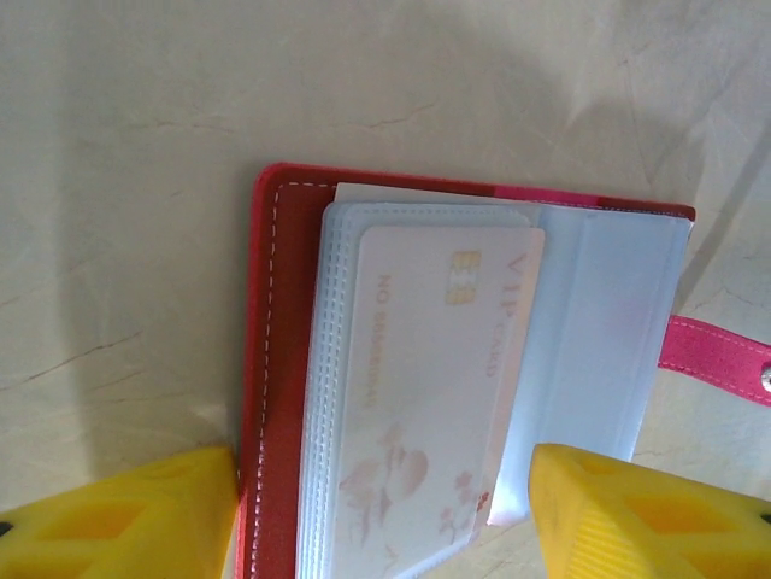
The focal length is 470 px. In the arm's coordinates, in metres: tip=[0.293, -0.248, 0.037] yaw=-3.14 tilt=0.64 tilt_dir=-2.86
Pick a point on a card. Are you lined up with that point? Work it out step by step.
Card: at (434, 386)
Where the gripper would land, going straight down: (370, 459)
Offset right in the picture ~ 0.016 m
Offset up in the picture ~ 0.012 m
Picture right, in the arm's axes = (cos(yaw), sin(yaw)) = (cos(-3.14), sin(-3.14)) = (-1.000, -0.002)
Picture up, in the arm's axes = (-sin(yaw), cos(yaw)) = (0.002, -1.000)
Move = offset right * picture right + offset up * picture up = 0.016 * (-1.000, -0.002) + 0.012 * (0.002, -1.000) = (-0.016, -0.012) m
Goal = tip + move = (0.293, -0.248) + (-0.016, -0.012) = (0.277, -0.260) m
Length of the move = sqrt((-0.016)**2 + (-0.012)**2) = 0.02000 m
Lined up (within 0.02 m)? 0.02000 >= 0.02, so no
